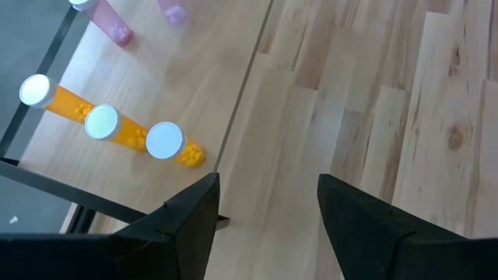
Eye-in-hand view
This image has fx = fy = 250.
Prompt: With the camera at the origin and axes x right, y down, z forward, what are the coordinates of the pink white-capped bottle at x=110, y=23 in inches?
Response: (-5.5, -4.6, 9.7)

